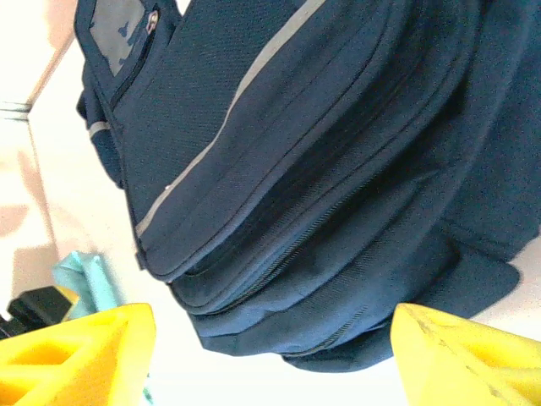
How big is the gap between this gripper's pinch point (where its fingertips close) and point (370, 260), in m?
0.064

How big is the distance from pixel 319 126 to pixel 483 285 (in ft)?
0.342

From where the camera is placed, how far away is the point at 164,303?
42.1 cm

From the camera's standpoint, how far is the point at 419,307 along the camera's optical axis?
0.285ft

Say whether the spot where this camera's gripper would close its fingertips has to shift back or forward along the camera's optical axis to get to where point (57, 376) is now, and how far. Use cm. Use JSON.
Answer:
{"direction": "back", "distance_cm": 3.6}

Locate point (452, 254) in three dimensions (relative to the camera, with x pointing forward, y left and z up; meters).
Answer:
(0.152, -0.085, -0.024)

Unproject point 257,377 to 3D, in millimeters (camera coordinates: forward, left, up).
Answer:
(328, 10, -175)

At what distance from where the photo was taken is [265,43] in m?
0.170

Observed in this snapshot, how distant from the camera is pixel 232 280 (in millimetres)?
180

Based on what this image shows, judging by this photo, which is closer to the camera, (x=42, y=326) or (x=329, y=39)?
(x=329, y=39)

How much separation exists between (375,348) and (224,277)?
0.298 ft

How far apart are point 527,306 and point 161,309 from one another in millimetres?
381

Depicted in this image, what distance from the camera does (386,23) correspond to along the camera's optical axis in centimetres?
12.0

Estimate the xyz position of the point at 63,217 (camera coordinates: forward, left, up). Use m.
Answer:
(0.608, 0.378, -0.030)

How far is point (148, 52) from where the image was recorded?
0.909 ft

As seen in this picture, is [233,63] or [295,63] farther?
[233,63]

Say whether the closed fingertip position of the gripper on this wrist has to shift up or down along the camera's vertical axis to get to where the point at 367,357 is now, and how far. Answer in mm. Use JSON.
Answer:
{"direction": "down", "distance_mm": 52}

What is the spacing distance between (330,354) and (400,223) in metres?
0.103

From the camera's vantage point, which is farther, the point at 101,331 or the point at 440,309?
the point at 440,309

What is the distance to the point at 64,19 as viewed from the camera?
1.638 ft

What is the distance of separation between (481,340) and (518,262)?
149mm

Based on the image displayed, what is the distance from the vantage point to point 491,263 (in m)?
0.149

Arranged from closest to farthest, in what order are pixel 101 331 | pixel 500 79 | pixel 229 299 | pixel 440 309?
1. pixel 101 331
2. pixel 500 79
3. pixel 440 309
4. pixel 229 299

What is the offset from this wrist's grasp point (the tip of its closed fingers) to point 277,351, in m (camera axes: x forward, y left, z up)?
(0.091, -0.004, -0.050)

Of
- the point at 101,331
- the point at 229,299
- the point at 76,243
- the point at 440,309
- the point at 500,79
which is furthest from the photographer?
the point at 76,243

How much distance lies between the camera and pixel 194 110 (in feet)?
0.677

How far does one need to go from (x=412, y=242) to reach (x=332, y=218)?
0.034m
